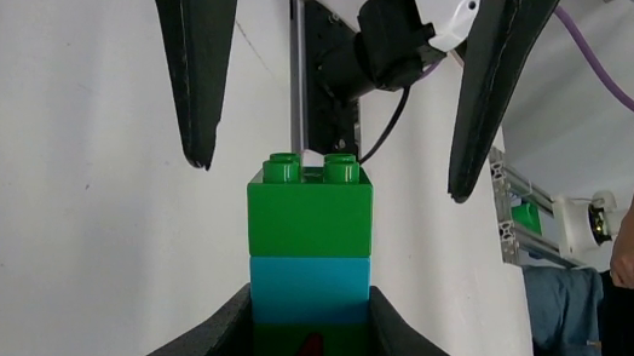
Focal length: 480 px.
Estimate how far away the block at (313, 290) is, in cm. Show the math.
Physical span ~ 3.1 cm
Opposite edges: (251, 290), (369, 290)
Apparent span = 369 - 251 = 118 px
Distance = focal length * physical span / apparent span = 480 * 3.1 / 118 = 12.6 cm
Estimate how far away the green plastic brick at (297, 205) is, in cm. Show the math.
Physical span ~ 3.1 cm
Opposite edges: (248, 205), (372, 205)
Apparent span = 372 - 248 = 124 px
Distance = focal length * physical span / apparent span = 480 * 3.1 / 124 = 12.0 cm
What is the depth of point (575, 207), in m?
1.050
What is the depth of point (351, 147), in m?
0.555
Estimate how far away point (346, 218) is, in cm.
11.9
